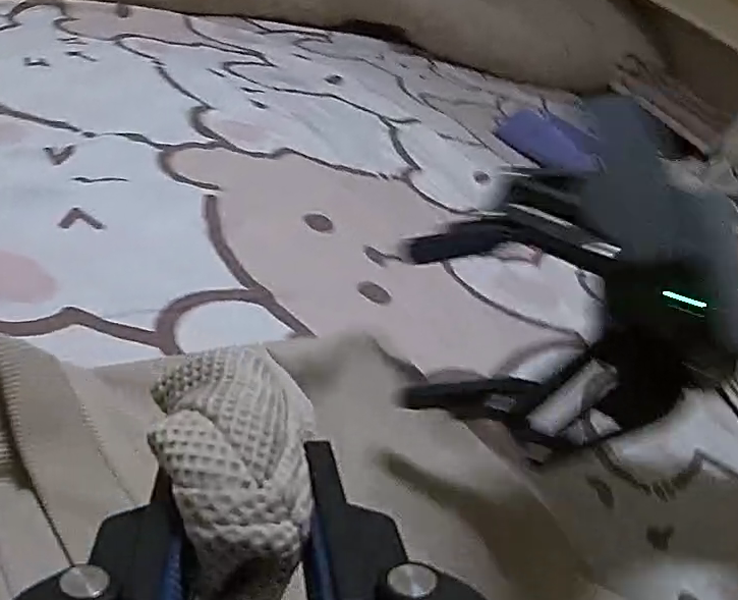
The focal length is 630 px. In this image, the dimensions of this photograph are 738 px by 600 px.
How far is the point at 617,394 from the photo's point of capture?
0.24m

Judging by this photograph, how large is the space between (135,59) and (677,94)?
4.480 feet

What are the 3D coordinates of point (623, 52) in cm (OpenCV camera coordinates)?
(71.0, -64.6, 148.7)

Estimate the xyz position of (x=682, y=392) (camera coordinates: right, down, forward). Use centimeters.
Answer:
(13.2, 3.7, 23.4)

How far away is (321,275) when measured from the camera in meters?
0.43

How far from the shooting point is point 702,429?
0.49m

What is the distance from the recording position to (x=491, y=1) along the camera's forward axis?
1.29m

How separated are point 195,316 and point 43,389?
12.4 centimetres

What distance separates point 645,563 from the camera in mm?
326

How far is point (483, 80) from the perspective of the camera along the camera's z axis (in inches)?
47.07

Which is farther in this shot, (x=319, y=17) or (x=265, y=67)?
(x=319, y=17)

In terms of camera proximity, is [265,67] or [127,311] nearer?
[127,311]

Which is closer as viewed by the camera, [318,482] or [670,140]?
[318,482]

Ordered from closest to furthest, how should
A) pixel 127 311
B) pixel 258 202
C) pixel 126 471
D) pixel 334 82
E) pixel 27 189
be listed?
pixel 126 471 < pixel 127 311 < pixel 27 189 < pixel 258 202 < pixel 334 82

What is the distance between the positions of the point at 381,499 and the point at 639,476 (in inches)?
8.42

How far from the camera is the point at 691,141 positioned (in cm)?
129.2

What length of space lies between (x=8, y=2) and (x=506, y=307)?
0.70 m

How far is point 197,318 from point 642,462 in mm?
321

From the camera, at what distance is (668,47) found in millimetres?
1573

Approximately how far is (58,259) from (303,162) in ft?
0.94

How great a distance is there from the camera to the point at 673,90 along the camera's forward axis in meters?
1.45

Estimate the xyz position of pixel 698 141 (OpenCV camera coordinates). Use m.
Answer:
(0.786, -0.358, 1.279)

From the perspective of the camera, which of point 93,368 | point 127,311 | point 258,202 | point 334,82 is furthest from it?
point 334,82
